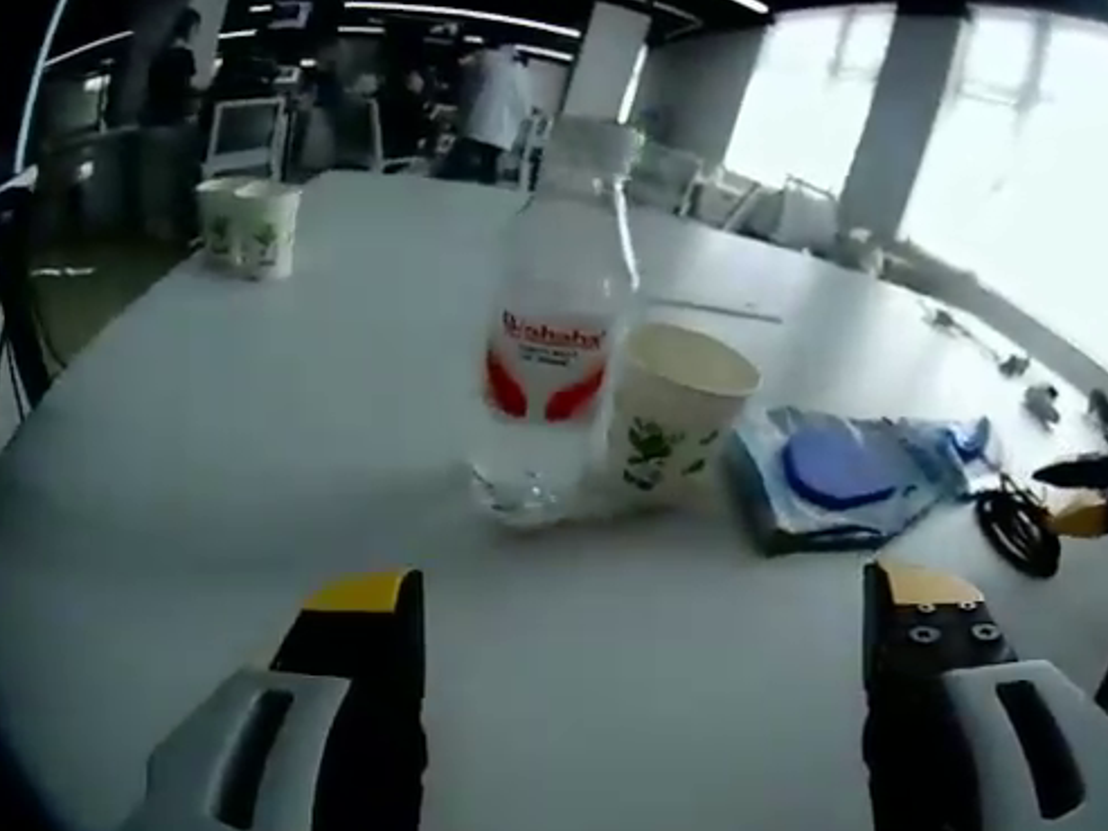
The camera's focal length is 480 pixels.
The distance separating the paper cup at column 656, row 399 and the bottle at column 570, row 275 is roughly 8 cm.
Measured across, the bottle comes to 5 cm.
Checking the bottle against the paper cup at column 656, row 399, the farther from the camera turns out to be the paper cup.
